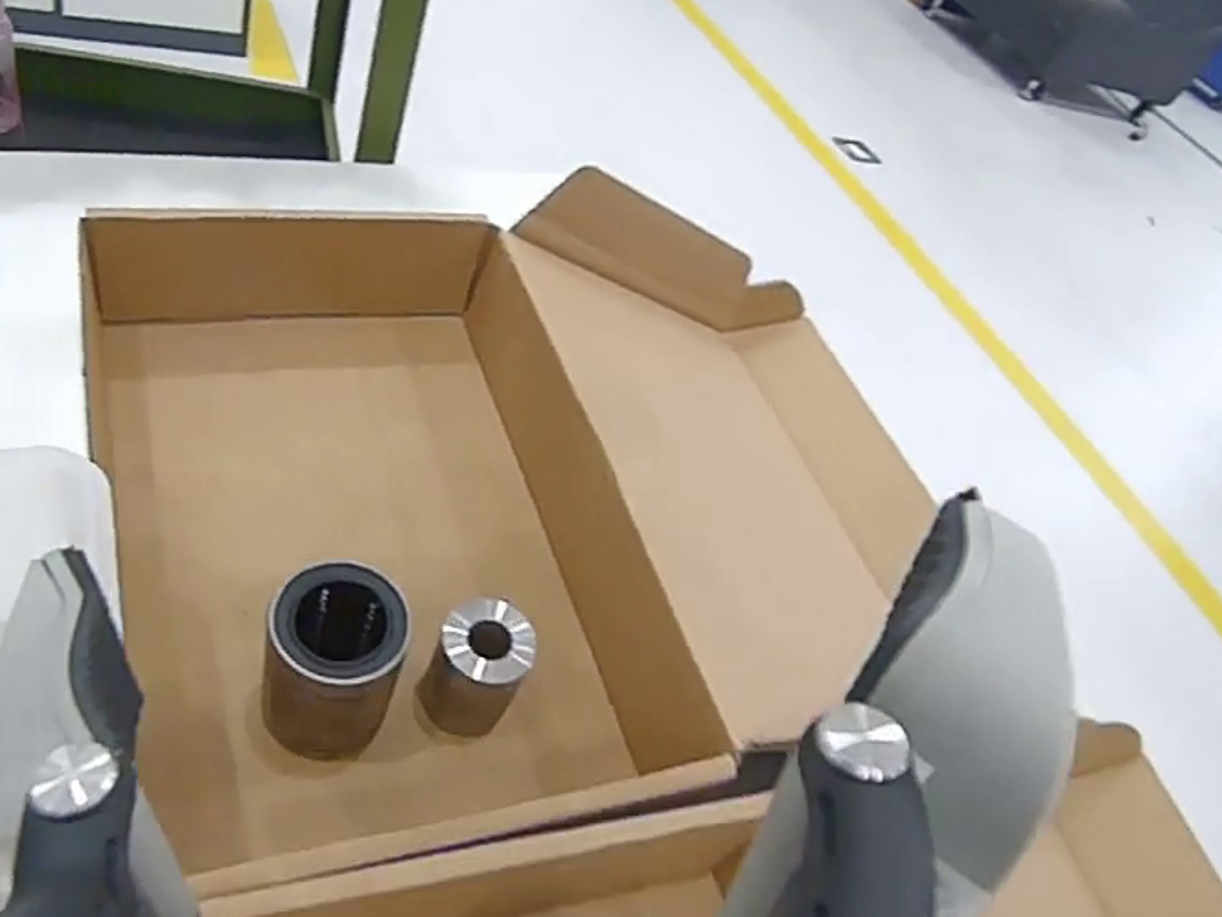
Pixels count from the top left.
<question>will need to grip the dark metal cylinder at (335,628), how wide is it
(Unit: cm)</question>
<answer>4.7 cm</answer>
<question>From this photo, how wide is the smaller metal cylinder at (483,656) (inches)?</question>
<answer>1.4 in</answer>
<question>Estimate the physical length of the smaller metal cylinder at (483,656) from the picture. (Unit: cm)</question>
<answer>6.1 cm</answer>
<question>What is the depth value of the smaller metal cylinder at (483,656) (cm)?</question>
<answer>36.8 cm</answer>
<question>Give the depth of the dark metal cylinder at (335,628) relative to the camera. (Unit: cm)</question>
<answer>34.1 cm</answer>
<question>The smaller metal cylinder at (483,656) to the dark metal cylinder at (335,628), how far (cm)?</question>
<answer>6.3 cm</answer>
